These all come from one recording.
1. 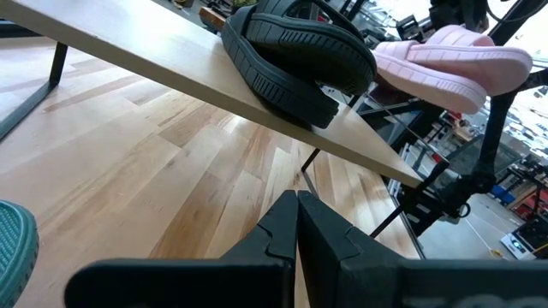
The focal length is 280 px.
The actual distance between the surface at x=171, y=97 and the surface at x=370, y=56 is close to forty centimetres.
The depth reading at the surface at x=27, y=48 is thirty-eight centimetres.
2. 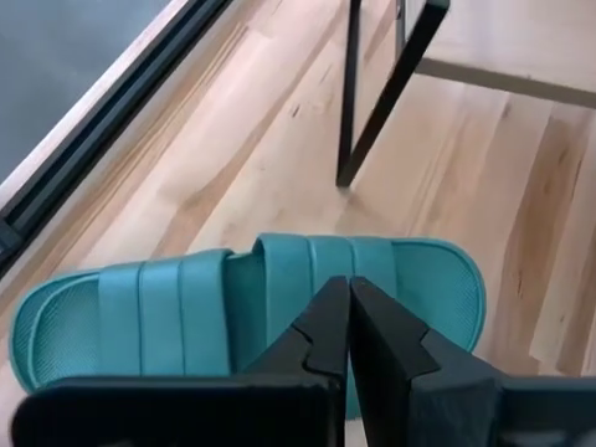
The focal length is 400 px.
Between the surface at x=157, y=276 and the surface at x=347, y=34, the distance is thirty centimetres.
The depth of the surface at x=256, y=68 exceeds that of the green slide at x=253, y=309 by fourteen centimetres.
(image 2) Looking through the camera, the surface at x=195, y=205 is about thirty-two centimetres away.
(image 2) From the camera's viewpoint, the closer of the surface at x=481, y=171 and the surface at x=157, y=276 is the surface at x=157, y=276.
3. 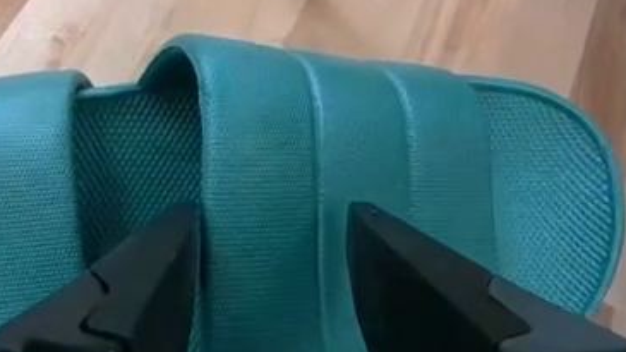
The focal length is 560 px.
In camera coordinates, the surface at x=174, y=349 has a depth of eight centimetres.
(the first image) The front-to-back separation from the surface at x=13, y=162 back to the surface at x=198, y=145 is eighteen centimetres.
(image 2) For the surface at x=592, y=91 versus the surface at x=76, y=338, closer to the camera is the surface at x=592, y=91.
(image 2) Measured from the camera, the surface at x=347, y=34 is thirty-nine centimetres away.
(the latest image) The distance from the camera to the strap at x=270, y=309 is eleven centimetres.
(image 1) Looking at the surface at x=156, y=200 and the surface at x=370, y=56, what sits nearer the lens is the surface at x=370, y=56.
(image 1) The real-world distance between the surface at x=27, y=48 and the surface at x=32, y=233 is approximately thirty-eight centimetres.
